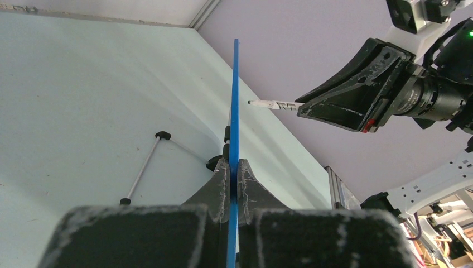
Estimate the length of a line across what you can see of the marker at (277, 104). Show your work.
Real span ≈ 6.4 cm
Endpoints: (247, 103), (299, 106)
Span in the image = √((299 − 247)² + (106 − 103)²) = 52 px
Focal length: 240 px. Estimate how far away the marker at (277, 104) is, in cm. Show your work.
Depth = focal length × real span ÷ span in the image = 240 × 6.4 ÷ 52 = 29.5 cm
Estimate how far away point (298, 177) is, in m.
0.673
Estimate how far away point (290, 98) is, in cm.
87.2
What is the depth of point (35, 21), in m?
0.348
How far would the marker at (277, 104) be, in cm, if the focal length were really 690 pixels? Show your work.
Depth = focal length × real span ÷ span in the image = 690 × 6.4 ÷ 52 = 84.9 cm
